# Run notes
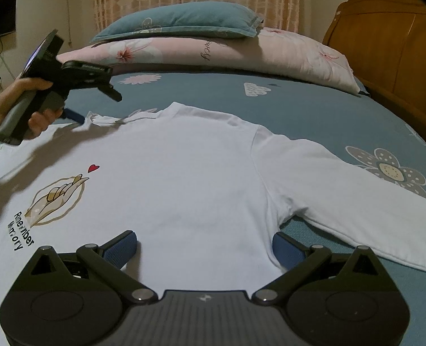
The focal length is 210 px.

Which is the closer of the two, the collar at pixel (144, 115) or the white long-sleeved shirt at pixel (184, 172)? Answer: The closer one is the white long-sleeved shirt.
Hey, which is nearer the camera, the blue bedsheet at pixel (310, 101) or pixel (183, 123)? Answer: Pixel (183, 123) is closer.
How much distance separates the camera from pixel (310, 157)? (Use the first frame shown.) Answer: About 9.3 inches from the camera.
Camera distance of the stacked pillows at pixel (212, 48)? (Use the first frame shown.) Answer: I'd estimate 25.0 inches.
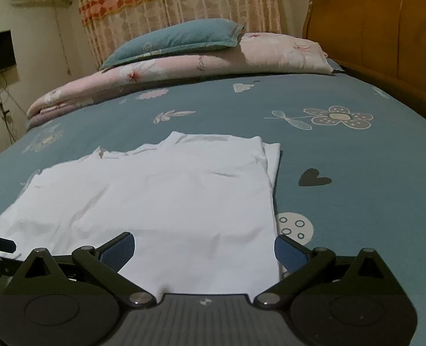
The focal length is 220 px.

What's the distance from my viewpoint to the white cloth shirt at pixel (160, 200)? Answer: 9.7 inches or so.
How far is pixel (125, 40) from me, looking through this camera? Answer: Roughly 82.0 inches.
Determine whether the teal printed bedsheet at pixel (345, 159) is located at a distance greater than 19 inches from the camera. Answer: no
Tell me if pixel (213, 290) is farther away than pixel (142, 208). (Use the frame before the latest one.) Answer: no
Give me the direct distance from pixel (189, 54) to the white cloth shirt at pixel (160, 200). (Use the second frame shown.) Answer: They're about 32.8 inches apart.
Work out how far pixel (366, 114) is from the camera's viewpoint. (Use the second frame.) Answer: Approximately 15.7 inches.
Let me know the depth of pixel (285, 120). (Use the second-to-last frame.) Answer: Close to 13.2 inches.
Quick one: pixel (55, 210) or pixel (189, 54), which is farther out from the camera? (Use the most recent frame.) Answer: The farther one is pixel (189, 54).
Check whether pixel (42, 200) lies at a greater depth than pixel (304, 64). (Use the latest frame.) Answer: no
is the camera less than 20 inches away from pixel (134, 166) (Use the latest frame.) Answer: yes
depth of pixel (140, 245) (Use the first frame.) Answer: I'd say 5.4 inches.
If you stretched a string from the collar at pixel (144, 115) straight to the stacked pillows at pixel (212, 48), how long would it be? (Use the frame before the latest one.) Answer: ~18.4 inches
